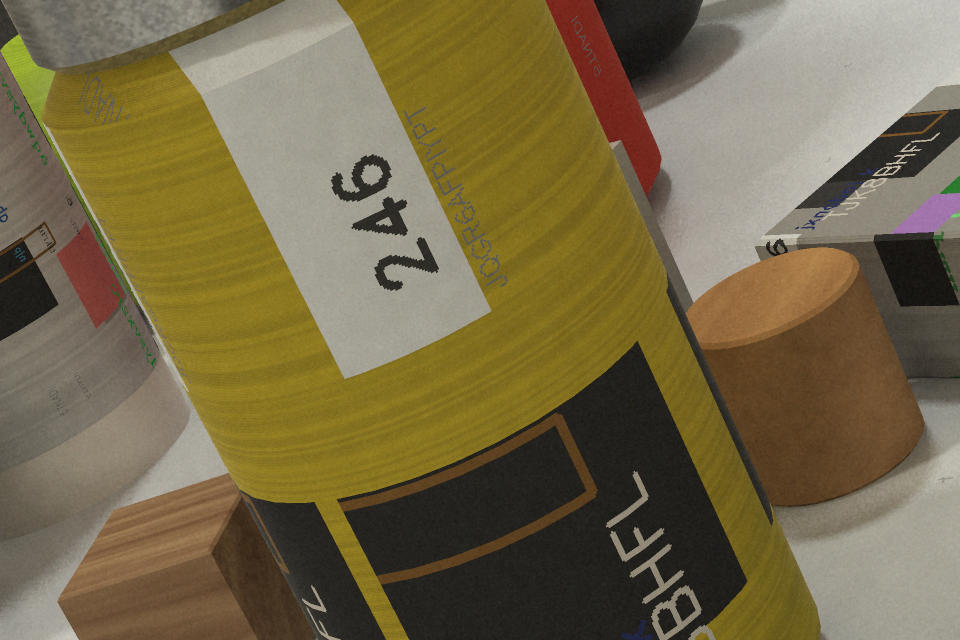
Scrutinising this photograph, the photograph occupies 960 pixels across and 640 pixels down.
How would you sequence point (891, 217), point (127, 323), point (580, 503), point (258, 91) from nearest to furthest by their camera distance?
point (258, 91) → point (580, 503) → point (891, 217) → point (127, 323)

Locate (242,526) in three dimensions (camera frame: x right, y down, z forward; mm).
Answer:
(-39, 34, 405)

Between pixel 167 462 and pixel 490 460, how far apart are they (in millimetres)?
235

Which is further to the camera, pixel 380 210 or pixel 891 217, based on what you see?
pixel 891 217

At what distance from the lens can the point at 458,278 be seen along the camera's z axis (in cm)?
29.3

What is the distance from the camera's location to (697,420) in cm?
31.7

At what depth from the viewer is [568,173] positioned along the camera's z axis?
0.990 feet

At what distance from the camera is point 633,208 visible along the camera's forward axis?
0.317 m

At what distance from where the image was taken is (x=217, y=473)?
1.659 ft

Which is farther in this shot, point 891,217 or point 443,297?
point 891,217

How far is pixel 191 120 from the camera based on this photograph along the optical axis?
0.285m

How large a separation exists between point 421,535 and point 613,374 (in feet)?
0.100

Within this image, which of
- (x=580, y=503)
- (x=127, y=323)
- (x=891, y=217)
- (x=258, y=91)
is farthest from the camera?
(x=127, y=323)

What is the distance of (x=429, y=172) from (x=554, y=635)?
0.200 feet

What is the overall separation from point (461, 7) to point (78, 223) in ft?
0.811

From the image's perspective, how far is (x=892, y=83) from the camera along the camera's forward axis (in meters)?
0.541

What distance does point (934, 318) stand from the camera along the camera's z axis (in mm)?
396

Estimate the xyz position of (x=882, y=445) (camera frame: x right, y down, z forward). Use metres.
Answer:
(0.061, 0.019, 0.380)

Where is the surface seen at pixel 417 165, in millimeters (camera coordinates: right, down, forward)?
(-7, -18, 288)

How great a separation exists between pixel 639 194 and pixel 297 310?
0.461 ft

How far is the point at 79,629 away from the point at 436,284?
138 millimetres

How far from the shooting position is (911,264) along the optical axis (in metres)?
0.393
